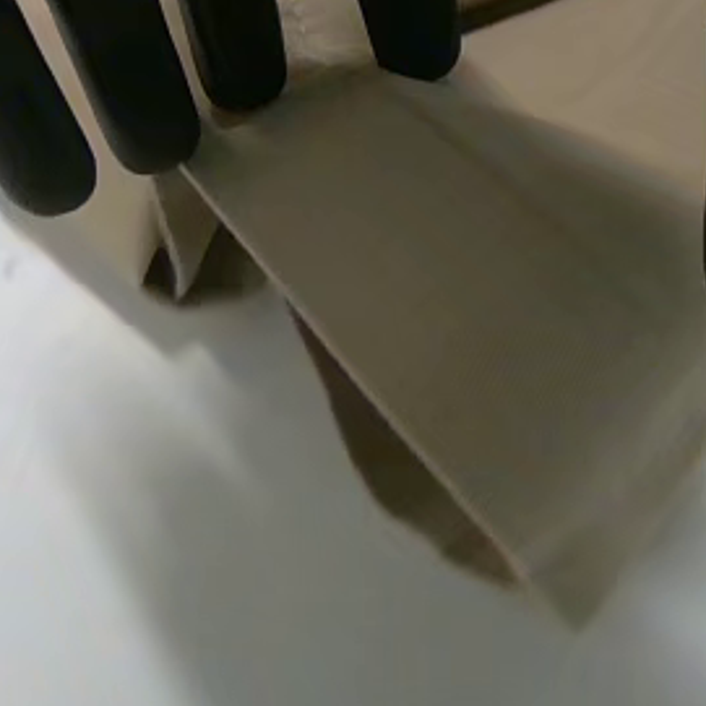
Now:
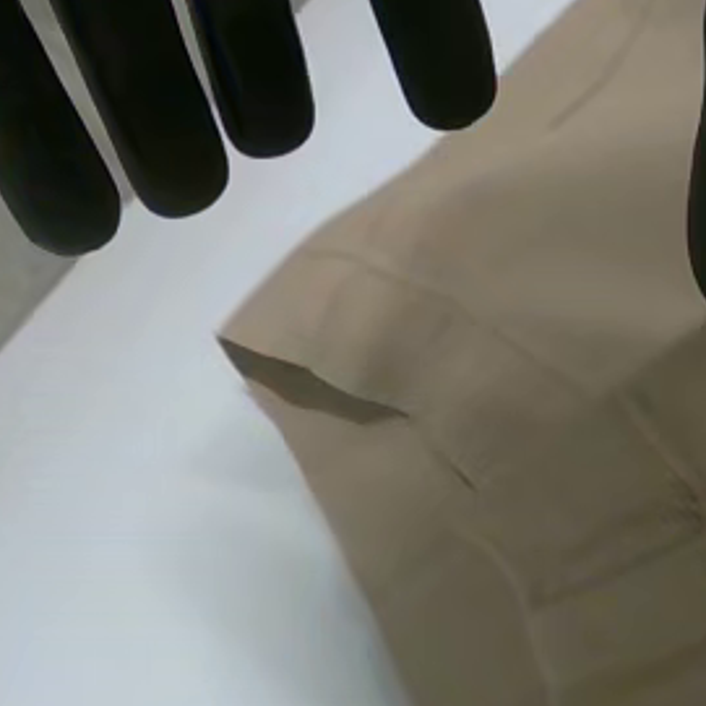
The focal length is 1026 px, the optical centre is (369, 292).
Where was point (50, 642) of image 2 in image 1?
out of view
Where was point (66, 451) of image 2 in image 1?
out of view
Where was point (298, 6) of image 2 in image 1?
out of view
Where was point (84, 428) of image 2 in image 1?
out of view
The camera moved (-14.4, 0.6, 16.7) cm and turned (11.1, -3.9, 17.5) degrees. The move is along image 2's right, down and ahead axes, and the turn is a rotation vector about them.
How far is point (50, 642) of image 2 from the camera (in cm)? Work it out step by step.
In image 1: out of view, so can't triangulate
Estimated depth: about 30.3 cm
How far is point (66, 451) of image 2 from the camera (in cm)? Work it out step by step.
In image 1: out of view, so can't triangulate
Estimated depth: about 39.6 cm
